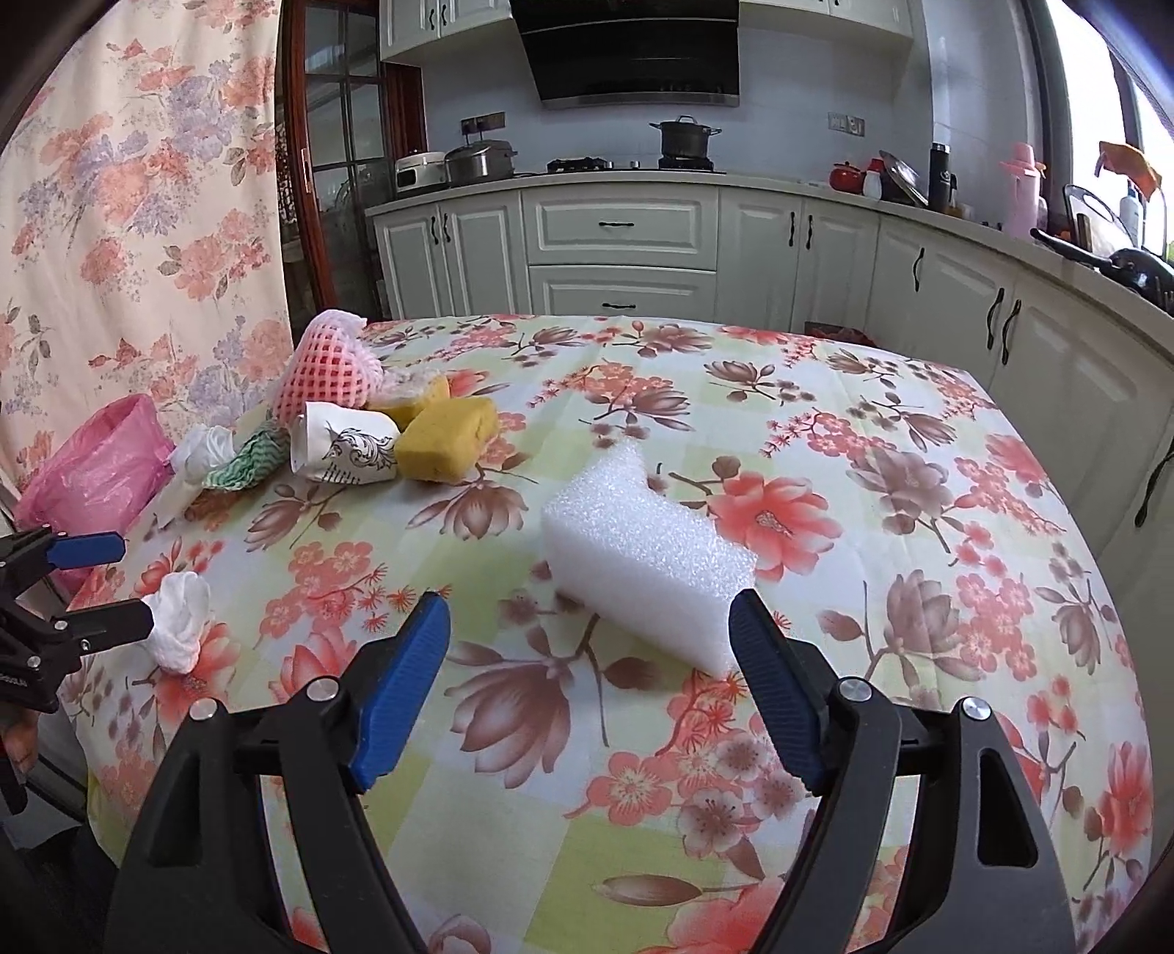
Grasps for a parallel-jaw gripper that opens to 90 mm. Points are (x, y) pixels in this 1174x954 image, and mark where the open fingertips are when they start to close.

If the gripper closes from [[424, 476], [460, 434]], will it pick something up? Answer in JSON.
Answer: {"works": false, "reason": "too_narrow"}

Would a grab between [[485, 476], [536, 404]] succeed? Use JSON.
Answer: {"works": false, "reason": "slips"}

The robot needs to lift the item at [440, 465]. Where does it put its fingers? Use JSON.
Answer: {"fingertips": [[393, 483], [514, 434]]}

